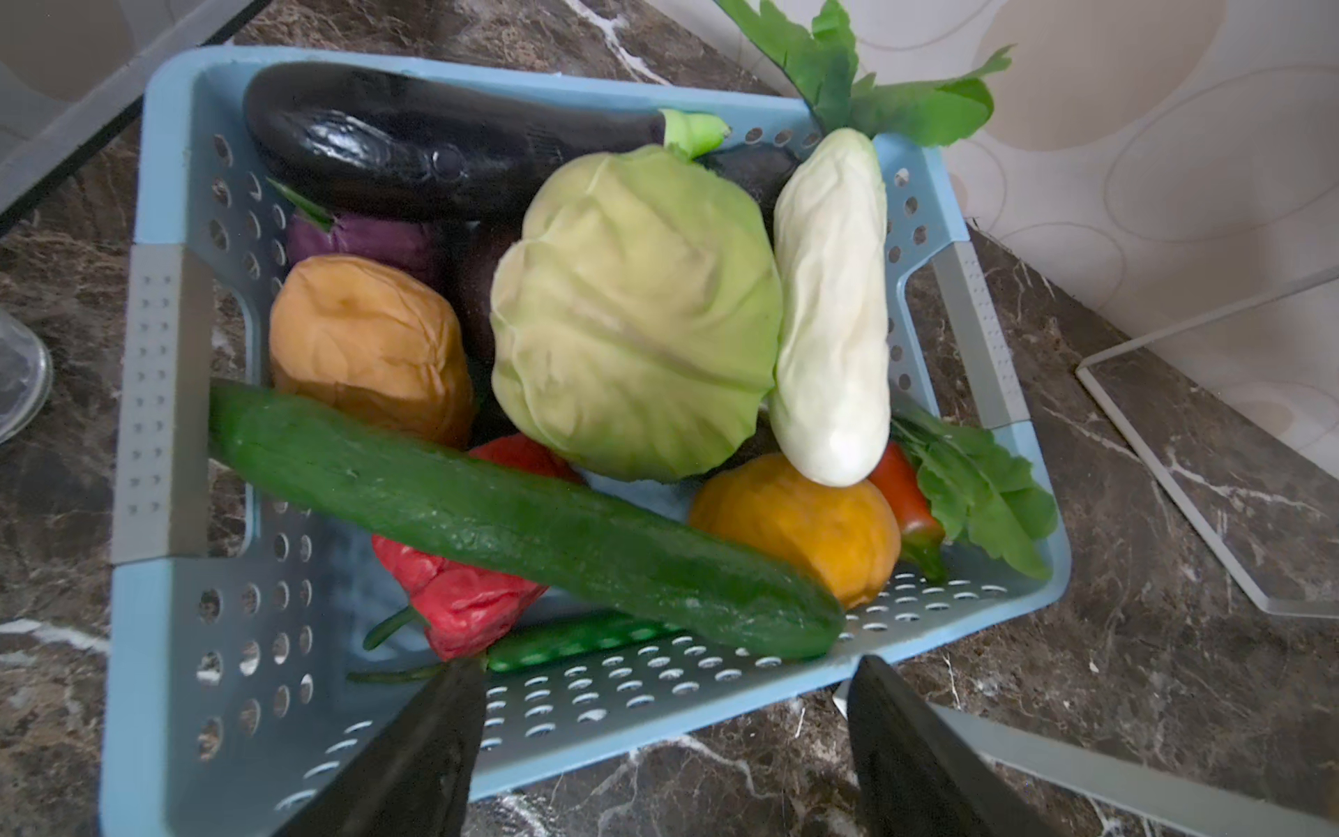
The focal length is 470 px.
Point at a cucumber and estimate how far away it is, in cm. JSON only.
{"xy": [508, 529], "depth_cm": 12.6}
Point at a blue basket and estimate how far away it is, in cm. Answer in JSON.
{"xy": [166, 363], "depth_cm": 12.0}
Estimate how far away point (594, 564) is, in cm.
12.8
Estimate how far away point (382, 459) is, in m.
0.126
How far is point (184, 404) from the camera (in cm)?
12.1
